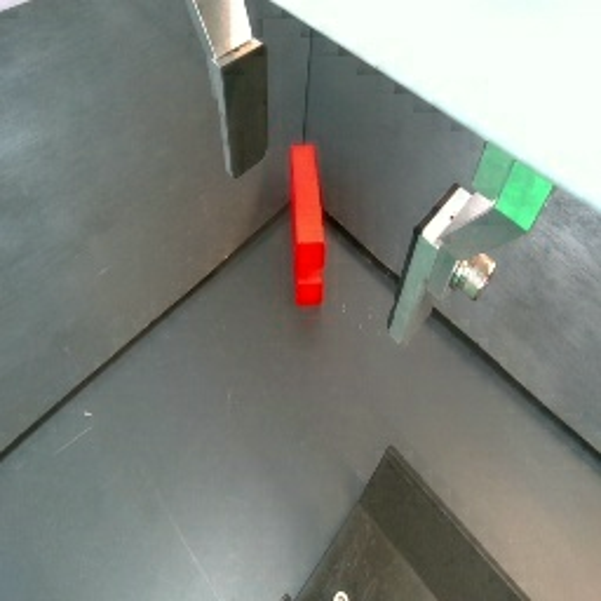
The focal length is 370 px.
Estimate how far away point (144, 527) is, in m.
0.261
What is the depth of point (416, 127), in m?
0.345
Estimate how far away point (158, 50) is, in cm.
32.2
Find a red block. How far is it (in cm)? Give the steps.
Pixel: (306, 191)
Endpoints: (292, 225), (322, 224)
Size in pixels = √((322 − 292)² + (225 − 224)²) = 30 px
True size ≈ 2.5 cm
Distance from the camera = focal length × true size ÷ size in pixels = 370 × 2.5 ÷ 30 = 30.8 cm
